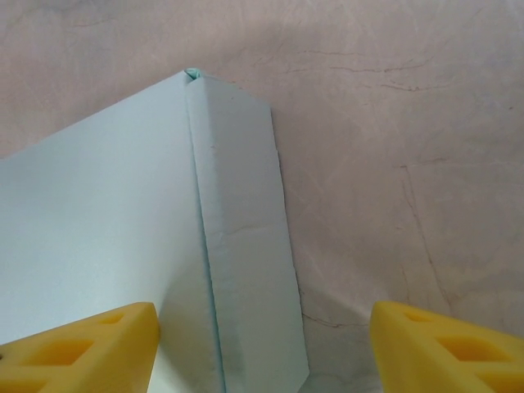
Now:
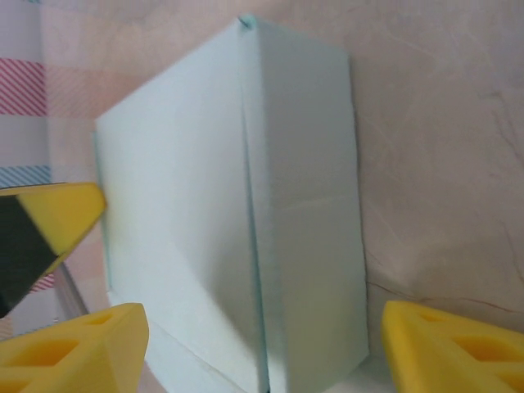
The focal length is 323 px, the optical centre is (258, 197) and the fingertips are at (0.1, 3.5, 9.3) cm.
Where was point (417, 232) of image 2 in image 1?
[338, 270]
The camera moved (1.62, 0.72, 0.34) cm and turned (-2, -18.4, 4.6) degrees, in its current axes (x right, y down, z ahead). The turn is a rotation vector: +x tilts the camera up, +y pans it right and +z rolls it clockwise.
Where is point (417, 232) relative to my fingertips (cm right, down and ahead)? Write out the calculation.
Same point in image 1: (338, 270)
Lens distortion: small
Without the rotation = (338, 270) rotated by (2, 18.4, -4.6) degrees = (467, 256)
Shift in x = 467 − 417 = 50 px
Pixels from centre = 467 − 258 = 209 px
Depth = (focal length × move right − pixels from centre × move ahead) / shift = (323 × 1.62 − 209 × 0.34) / 50 = (523.26 − 71.06) / 50 = 452.2 / 50 = 9.0 cm
Right of the camera = (x − centre x) × depth / focal length = (417 − 258) × 9.0 / 323 = 4.4 cm
Down from the camera = (y − centre y) × depth / focal length = (232 − 197) × 9.0 / 323 = 1.0 cm
From the fingertips = (right, down, depth) − fingertips = (4.4, 1.0, 9.0) − (0.1, 3.5, 9.3) = (4.3, -2.5, -0.3) cm
Between the fingers? no
